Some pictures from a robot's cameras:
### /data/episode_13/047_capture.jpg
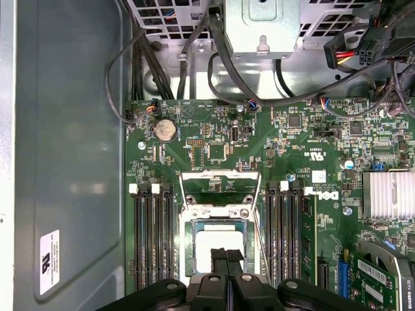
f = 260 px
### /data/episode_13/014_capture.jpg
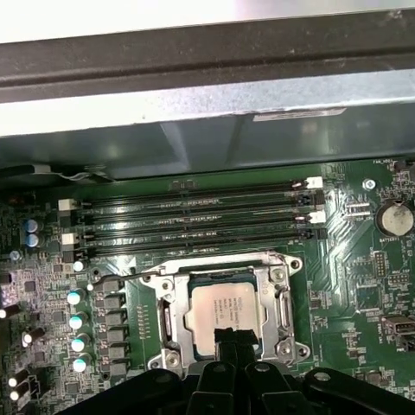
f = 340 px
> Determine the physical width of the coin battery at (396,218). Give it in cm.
2.3 cm.
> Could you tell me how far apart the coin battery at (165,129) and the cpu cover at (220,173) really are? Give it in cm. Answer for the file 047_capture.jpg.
6.6 cm.
